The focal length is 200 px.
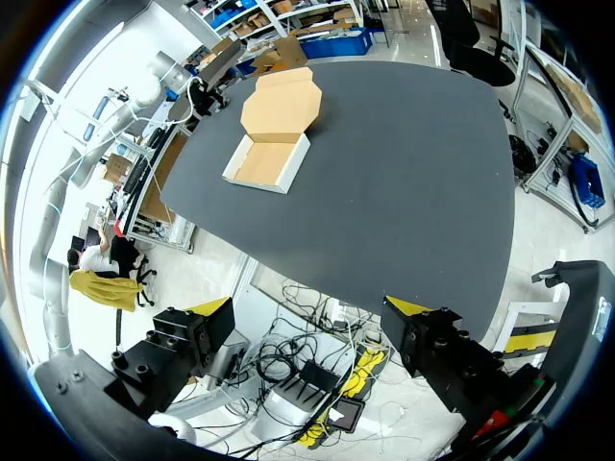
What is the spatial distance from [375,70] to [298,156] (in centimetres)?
39.7

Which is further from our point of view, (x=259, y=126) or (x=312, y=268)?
(x=259, y=126)

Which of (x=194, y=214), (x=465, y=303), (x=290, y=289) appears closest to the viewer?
(x=465, y=303)

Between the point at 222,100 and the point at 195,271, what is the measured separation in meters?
1.44

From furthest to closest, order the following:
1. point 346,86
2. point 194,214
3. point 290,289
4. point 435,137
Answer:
point 290,289 → point 194,214 → point 346,86 → point 435,137

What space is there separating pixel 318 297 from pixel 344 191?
83.9 centimetres

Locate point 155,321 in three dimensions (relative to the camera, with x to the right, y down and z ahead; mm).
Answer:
(-69, 40, 64)

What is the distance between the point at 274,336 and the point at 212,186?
2.877 feet

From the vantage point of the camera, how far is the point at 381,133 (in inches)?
15.05

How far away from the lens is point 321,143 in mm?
436

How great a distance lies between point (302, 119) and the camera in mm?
411

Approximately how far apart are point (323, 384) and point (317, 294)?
520mm

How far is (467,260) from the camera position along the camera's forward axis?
0.26 m

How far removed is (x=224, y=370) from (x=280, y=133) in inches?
49.09

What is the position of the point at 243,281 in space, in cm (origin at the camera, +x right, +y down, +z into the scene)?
(-44.4, 34.4, 128.6)

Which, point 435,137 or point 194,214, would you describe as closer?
point 435,137

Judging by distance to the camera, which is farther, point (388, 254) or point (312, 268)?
point (312, 268)

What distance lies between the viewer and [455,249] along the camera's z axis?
269mm

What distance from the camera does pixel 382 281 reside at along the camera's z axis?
12.02 inches

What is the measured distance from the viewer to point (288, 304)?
113.5 cm

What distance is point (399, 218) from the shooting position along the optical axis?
0.32m

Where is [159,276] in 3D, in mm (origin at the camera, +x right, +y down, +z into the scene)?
(-1764, 531, 1853)

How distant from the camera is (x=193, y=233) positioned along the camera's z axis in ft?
5.65
